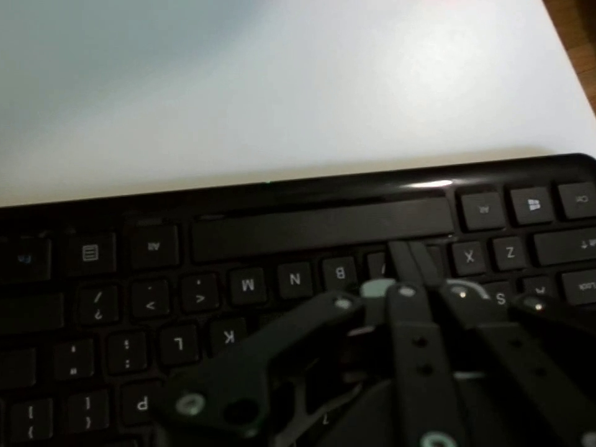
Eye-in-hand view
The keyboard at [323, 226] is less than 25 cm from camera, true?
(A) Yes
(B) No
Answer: (A) Yes
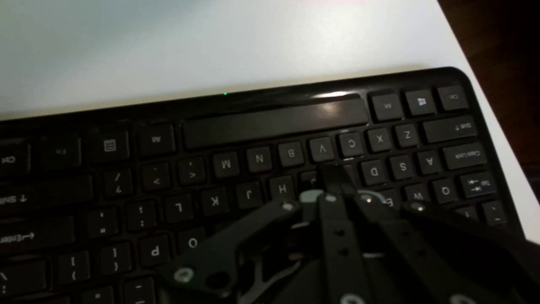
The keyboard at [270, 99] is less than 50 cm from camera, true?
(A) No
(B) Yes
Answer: (B) Yes
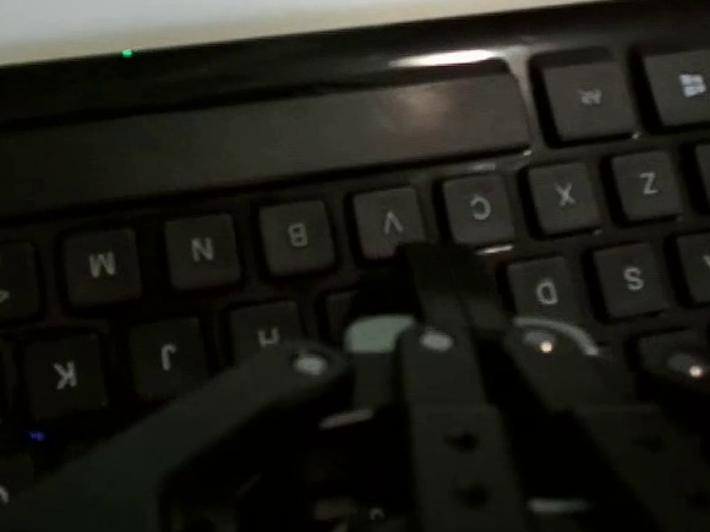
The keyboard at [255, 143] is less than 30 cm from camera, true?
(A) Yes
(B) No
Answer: (A) Yes
